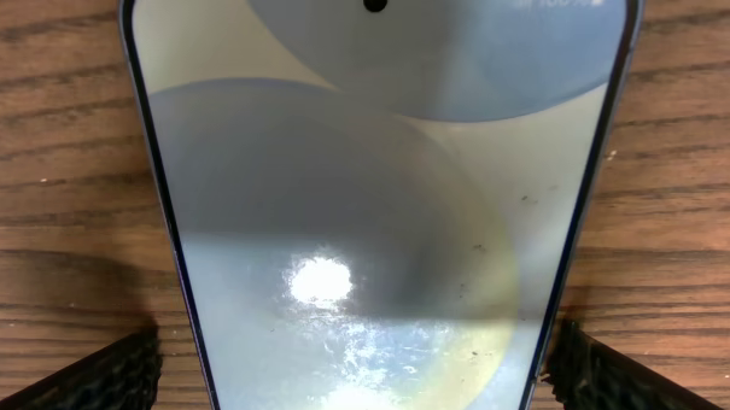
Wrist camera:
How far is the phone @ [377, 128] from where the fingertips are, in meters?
0.058 meters

